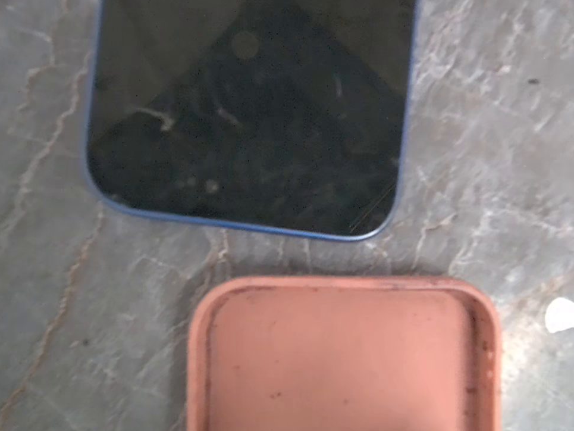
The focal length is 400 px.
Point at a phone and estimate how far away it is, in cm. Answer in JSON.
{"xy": [259, 20], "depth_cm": 9.2}
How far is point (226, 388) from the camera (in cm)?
9.9
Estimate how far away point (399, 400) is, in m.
0.103
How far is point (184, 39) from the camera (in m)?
0.090
